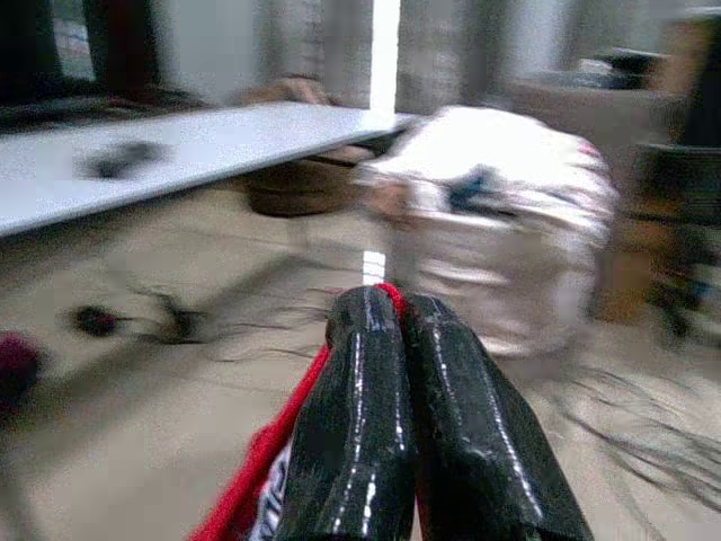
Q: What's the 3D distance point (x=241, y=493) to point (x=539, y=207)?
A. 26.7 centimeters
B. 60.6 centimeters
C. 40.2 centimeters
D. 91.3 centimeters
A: B
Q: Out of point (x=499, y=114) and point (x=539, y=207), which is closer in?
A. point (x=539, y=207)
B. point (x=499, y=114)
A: A
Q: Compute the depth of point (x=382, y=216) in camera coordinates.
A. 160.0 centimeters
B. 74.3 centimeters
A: B
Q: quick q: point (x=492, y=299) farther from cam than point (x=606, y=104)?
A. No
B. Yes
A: A
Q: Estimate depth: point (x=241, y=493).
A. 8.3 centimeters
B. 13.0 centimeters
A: B
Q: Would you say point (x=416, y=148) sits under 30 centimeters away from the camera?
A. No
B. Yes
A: A
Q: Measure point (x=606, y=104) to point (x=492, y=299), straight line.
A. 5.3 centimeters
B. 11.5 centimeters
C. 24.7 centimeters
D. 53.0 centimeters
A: D
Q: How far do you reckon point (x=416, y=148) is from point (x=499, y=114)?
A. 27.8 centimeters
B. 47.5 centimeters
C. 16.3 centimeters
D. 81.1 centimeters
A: C
